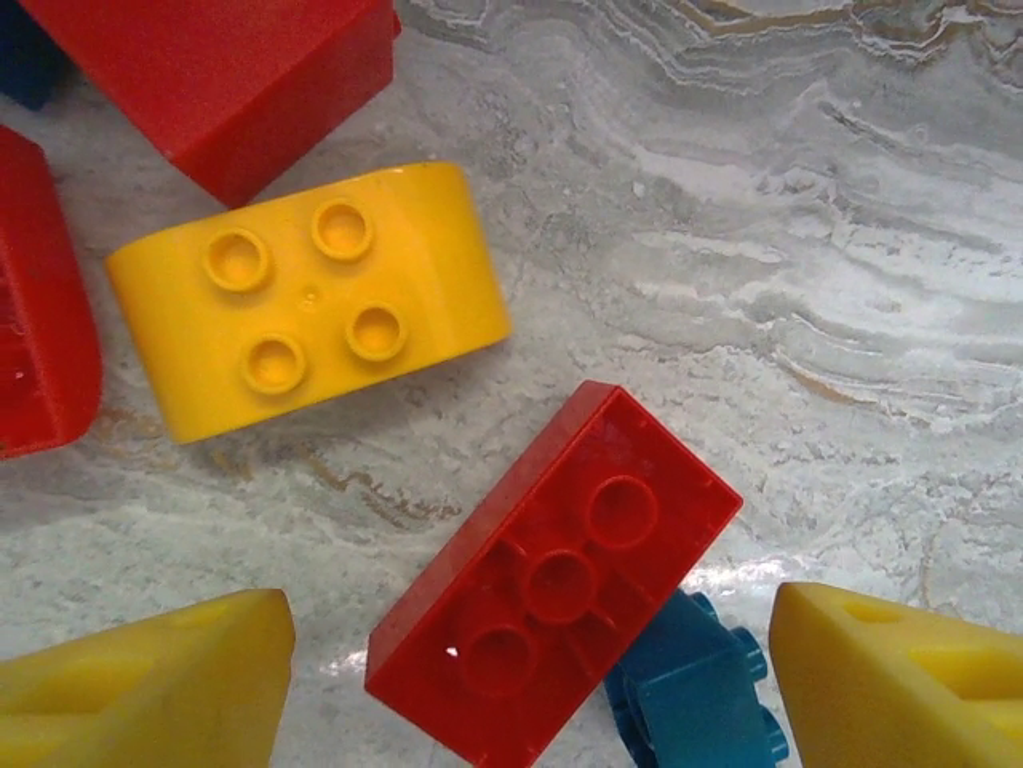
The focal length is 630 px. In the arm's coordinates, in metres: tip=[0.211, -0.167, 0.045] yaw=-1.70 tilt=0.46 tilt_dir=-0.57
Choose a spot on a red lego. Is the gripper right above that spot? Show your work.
Red lego: at (513, 624)
Spot straight below the gripper: (520, 606)
Error right in the picture ≈ -0.001 m
Error up in the picture ≈ -0.002 m
Picture right, in the arm's axes = (cos(yaw), sin(yaw)) = (cos(-1.70), sin(-1.70)) = (-0.129, -0.992)
Picture up, in the arm's axes = (-sin(yaw), cos(yaw)) = (0.992, -0.129)
Move = error right * picture right + error up * picture up = -0.001 * (-0.129, -0.992) + (-0.002) * (0.992, -0.129) = (-0.002, 0.001) m
Goal = tip + move = (0.211, -0.167) + (-0.002, 0.001) = (0.209, -0.166) m
Distance to move = sqrt((-0.002)^2 + 0.001^2) = 0.002 m
Lined up (within 0.02 m)? 0.002 < 0.02, so yes
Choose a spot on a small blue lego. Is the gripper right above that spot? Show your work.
Small blue lego: at (680, 688)
Spot straight below the gripper: (520, 606)
Error right in the picture ≈ 0.027 m
Error up in the picture ≈ -0.016 m
Picture right, in the arm's axes = (cos(yaw), sin(yaw)) = (cos(-1.70), sin(-1.70)) = (-0.129, -0.992)
Picture up, in the arm's axes = (-sin(yaw), cos(yaw)) = (0.992, -0.129)
Move = error right * picture right + error up * picture up = 0.027 * (-0.129, -0.992) + (-0.016) * (0.992, -0.129) = (-0.019, -0.025) m
Goal = tip + move = (0.211, -0.167) + (-0.019, -0.025) = (0.192, -0.192) m
Distance to move = sqrt((-0.019)^2 + (-0.025)^2) = 0.031 m
Lined up (within 0.02 m)? 0.031 >= 0.02, so no
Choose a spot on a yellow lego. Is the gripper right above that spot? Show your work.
Yellow lego: at (275, 308)
Spot straight below the gripper: (520, 606)
Error right in the picture ≈ -0.036 m
Error up in the picture ≈ 0.048 m
Picture right, in the arm's axes = (cos(yaw), sin(yaw)) = (cos(-1.70), sin(-1.70)) = (-0.129, -0.992)
Picture up, in the arm's axes = (-sin(yaw), cos(yaw)) = (0.992, -0.129)
Move = error right * picture right + error up * picture up = -0.036 * (-0.129, -0.992) + 0.048 * (0.992, -0.129) = (0.052, 0.030) m
Goal = tip + move = (0.211, -0.167) + (0.052, 0.030) = (0.263, -0.137) m
Distance to move = sqrt(0.052^2 + 0.030^2) = 0.060 m
Lined up (within 0.02 m)? 0.060 >= 0.02, so no
